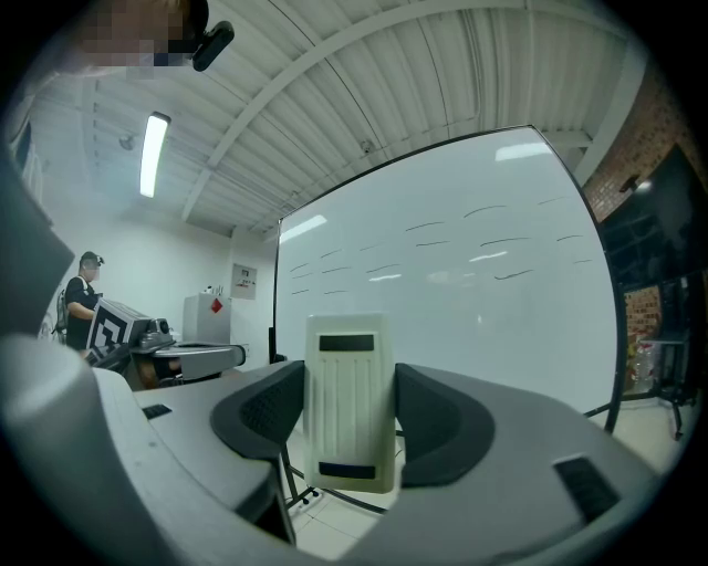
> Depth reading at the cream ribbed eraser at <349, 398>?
7.9 centimetres
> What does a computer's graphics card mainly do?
It processes and produces the images that are shown on the screen.
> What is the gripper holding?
It is holding a cream, ribbed rectangular object with a dark strip near each end.
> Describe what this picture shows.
A fisheye view from a gripper shows its two jaws in front of a big whiteboard with short dark marks, with people and equipment off to the left.
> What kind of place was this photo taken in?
It is an indoor room with white walls, a ribbed white ceiling and some brickwork on the right.
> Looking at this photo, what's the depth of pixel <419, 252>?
43.9 centimetres
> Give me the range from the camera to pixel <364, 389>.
8.1 centimetres
